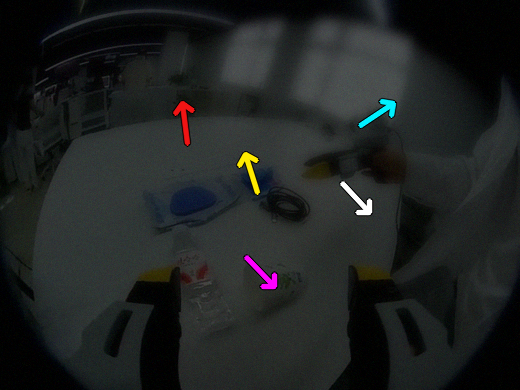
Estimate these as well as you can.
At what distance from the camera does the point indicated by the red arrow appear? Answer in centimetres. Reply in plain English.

The depth is 415.8 centimetres.

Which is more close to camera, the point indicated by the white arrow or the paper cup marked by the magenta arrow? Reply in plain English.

The paper cup marked by the magenta arrow is closer to the camera.

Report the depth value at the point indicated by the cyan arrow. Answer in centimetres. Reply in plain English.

Estimated at 153.7 centimetres.

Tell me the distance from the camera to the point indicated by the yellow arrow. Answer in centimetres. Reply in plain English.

The depth is 64.2 centimetres.

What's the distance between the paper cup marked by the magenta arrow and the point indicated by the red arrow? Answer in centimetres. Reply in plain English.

roughly 544.5 centimetres

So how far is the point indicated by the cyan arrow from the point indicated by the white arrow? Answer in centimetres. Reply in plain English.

It comes to 206.7 centimetres.

